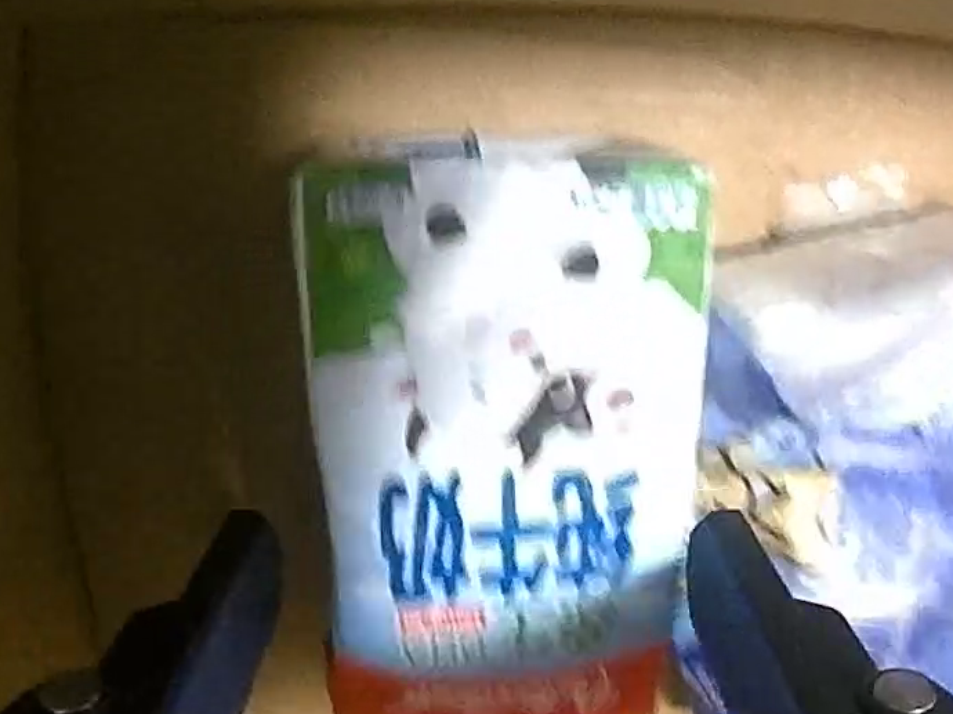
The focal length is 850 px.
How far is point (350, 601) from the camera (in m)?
0.114
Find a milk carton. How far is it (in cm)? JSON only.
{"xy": [500, 301], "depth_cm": 10.8}
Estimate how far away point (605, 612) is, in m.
0.117
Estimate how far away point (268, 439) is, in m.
0.143
